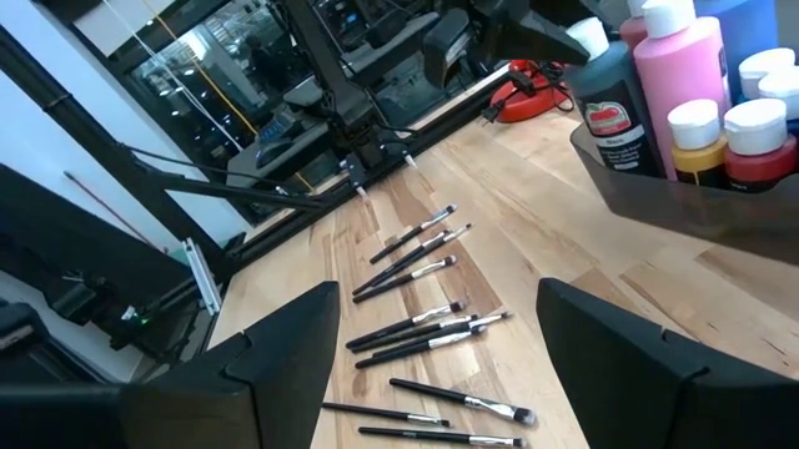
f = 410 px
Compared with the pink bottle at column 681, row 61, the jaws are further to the left in the image.
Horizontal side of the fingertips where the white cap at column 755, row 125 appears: right
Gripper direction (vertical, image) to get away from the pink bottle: down.
